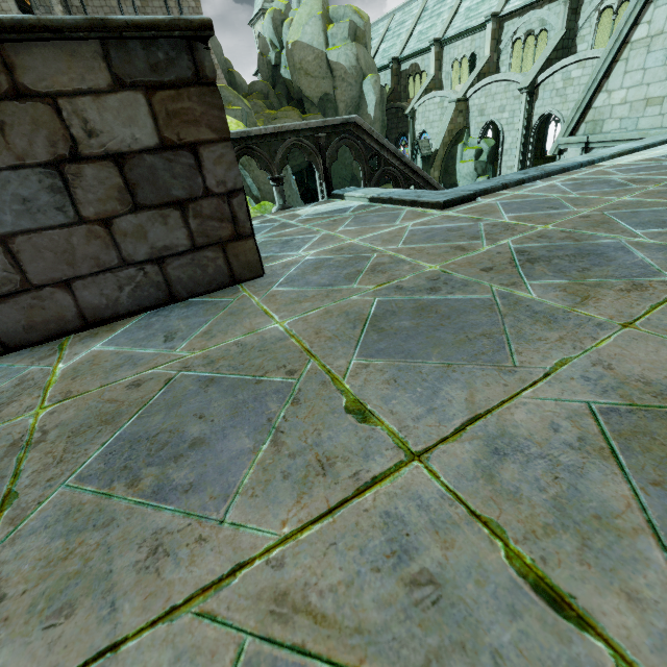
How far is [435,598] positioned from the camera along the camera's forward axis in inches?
28.3

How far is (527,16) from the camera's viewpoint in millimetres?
24344

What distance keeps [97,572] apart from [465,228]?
340 cm

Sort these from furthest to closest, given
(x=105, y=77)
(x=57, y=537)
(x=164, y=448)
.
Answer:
(x=105, y=77) > (x=164, y=448) > (x=57, y=537)

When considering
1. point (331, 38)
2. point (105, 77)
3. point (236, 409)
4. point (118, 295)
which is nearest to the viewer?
point (236, 409)

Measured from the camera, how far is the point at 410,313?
6.12ft

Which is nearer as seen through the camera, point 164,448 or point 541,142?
point 164,448

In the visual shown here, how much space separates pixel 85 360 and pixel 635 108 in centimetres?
1309

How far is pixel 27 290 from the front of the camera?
207 centimetres

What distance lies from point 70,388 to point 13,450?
0.40 metres

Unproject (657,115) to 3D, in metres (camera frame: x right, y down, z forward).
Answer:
(8.22, -5.55, 8.48)

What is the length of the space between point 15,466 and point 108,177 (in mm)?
1673

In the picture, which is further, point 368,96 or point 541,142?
point 541,142

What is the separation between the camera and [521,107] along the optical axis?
76.0ft

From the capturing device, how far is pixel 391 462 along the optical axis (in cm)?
103

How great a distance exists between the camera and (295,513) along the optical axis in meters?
0.93

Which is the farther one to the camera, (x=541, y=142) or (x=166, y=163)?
(x=541, y=142)

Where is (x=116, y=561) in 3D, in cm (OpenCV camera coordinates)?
(-58, 61, 89)

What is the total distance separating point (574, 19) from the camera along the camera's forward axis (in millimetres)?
22109

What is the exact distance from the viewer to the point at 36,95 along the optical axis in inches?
70.5

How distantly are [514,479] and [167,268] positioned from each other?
2413 mm

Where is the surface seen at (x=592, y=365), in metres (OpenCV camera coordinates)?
(1.00, 0.12, 1.29)

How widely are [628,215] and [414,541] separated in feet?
11.3
